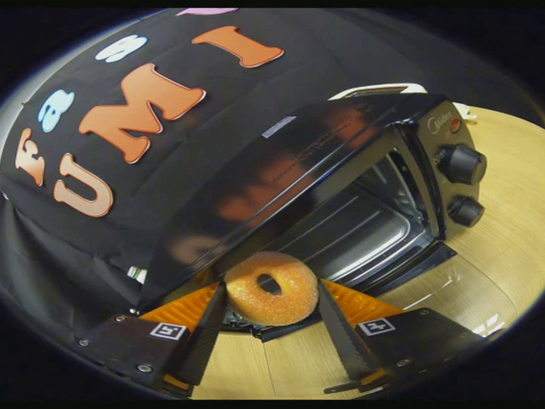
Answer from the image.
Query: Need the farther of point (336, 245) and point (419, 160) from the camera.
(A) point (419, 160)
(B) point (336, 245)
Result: (B) point (336, 245)
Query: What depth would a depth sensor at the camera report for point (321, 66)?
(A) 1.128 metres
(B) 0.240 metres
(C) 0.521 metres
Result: (C) 0.521 metres
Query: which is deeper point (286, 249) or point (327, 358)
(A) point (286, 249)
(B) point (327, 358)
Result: (A) point (286, 249)
